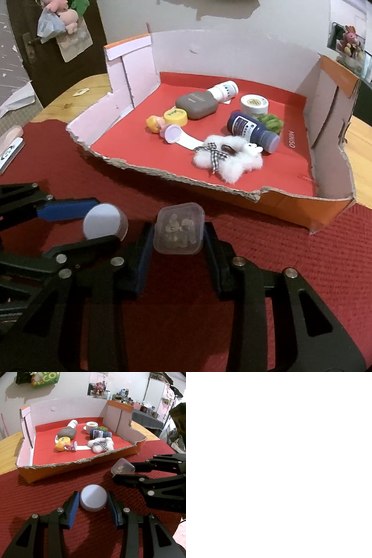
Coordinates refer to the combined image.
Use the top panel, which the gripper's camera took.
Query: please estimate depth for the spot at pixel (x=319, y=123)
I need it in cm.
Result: 16.6
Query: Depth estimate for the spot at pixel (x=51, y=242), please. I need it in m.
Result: 0.135
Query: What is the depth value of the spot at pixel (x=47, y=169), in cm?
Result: 19.7
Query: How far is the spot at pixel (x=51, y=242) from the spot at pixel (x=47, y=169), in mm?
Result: 120
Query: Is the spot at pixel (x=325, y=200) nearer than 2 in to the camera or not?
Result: No.
